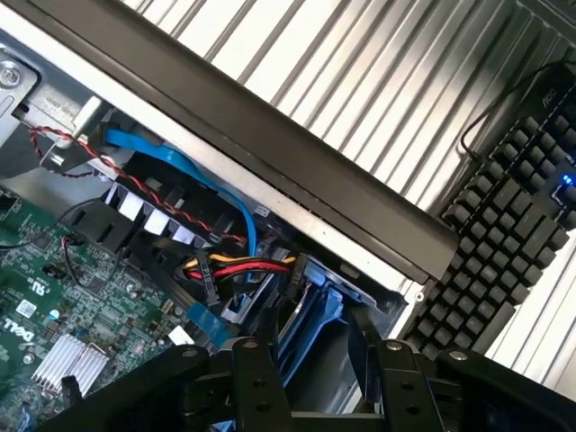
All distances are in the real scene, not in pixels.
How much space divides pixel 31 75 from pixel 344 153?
10.62 inches

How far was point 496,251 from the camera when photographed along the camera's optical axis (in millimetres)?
348

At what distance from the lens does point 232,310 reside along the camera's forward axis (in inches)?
9.56

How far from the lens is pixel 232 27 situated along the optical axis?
361mm

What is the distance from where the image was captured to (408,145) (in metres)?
0.380

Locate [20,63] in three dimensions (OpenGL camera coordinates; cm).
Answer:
(-17.8, 10.4, -23.3)

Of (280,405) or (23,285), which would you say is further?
(23,285)

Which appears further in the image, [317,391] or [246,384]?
[317,391]

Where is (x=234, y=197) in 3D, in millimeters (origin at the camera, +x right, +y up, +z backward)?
(-32, 13, -211)

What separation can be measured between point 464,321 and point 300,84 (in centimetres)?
29.1

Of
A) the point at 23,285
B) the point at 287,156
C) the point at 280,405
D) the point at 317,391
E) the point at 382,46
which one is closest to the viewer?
the point at 280,405

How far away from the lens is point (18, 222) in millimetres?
306

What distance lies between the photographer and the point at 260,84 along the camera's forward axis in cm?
36.3

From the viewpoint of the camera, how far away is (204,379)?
9.2 cm

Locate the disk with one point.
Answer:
[312,310]

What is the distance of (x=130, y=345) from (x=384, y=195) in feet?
0.854

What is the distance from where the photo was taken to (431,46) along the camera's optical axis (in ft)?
1.271

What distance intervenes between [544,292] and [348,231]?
33.1 cm
